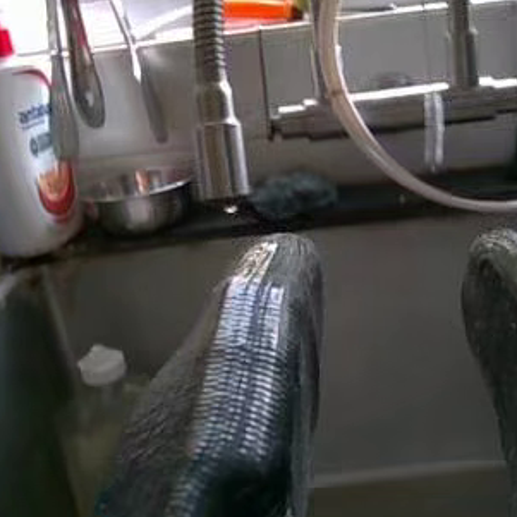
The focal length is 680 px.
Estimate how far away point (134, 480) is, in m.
0.057
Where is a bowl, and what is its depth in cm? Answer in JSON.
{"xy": [138, 203], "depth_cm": 48.7}
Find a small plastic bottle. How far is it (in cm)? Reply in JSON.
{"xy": [91, 423], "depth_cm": 46.7}
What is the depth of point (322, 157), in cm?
51.2
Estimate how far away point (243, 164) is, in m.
0.305
